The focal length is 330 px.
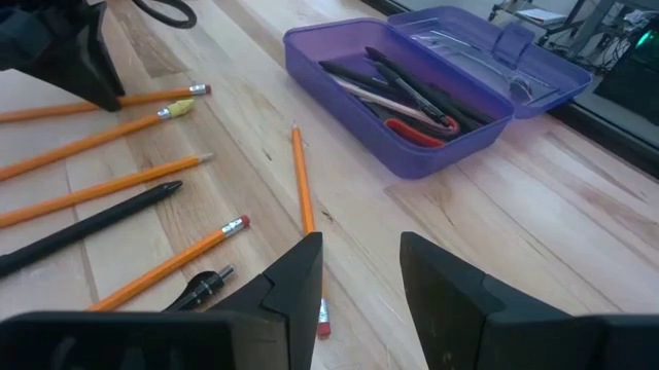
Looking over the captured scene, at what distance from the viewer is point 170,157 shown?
0.861ft

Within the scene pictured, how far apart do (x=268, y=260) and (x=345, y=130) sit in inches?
5.94

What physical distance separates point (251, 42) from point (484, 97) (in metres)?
0.28

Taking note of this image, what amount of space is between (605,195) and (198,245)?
33.5 cm

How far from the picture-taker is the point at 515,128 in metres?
0.35

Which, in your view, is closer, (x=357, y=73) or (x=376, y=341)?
(x=376, y=341)

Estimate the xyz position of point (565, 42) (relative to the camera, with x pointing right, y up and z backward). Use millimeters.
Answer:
(2061, 1274, -2910)

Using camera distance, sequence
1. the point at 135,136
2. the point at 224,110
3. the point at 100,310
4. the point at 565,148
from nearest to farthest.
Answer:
the point at 100,310, the point at 135,136, the point at 224,110, the point at 565,148

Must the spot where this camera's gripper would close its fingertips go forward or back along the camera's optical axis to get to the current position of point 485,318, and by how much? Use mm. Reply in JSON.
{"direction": "back", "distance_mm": 51}

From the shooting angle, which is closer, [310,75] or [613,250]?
[613,250]

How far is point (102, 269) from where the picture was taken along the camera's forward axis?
0.640ft

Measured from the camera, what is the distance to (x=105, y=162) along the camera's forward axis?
9.86 inches

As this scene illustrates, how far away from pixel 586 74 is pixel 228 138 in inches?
15.42

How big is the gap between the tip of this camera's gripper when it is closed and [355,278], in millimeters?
108

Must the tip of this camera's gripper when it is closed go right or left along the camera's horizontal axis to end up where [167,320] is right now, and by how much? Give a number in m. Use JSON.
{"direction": "left", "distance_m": 0.028}

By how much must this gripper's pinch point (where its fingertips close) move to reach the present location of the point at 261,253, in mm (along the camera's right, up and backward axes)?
(-56, -24, -106)

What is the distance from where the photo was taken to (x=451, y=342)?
7.2 centimetres

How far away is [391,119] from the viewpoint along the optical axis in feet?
1.02

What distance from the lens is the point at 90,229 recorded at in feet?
0.68

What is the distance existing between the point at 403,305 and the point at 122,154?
0.770ft

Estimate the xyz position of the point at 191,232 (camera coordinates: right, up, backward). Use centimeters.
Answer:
(-9.2, -3.0, -21.9)

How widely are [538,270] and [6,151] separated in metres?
0.39

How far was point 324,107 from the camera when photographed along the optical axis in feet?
1.07

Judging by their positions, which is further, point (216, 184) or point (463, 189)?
point (463, 189)

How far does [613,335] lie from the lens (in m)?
0.04

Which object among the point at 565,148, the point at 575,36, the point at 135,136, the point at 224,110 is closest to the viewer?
the point at 135,136

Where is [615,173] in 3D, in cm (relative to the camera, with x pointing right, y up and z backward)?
(27.0, 1.4, -31.4)
